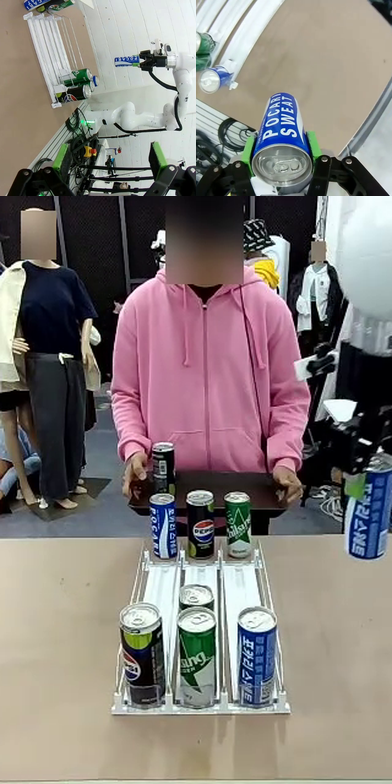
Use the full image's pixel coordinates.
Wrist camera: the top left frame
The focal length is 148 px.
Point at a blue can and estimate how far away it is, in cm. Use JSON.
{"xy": [126, 61], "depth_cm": 72.8}
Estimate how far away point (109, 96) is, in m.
2.171
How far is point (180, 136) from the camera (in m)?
2.041
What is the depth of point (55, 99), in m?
0.577
